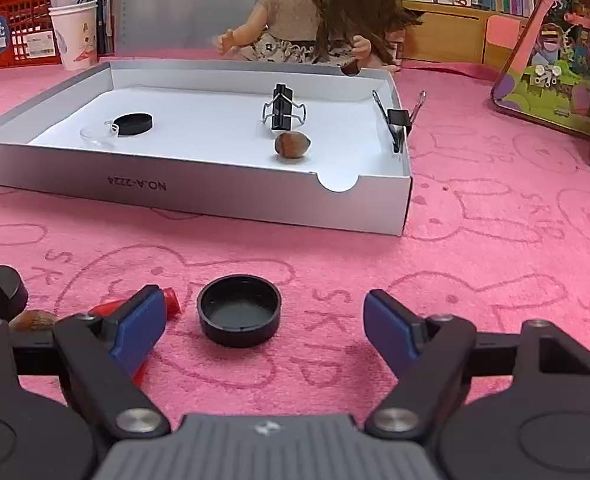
Do you have the black round lid in sight? Reply YES or NO. YES.
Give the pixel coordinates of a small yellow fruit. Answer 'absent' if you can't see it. absent
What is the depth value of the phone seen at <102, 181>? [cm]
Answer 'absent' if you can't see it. absent
Please estimate how far the surface at <21, 49> lies from the surface at <269, 358>. [cm] 73.6 cm.
distance from camera to the black binder clip seen at <282, 107>? [cm]
Answer 'absent' if you can't see it. 33.2 cm.
How far is the black cap seen at <239, 308> from where the picture was taken? [cm]
Answer 'absent' if you can't see it. 18.0 cm.
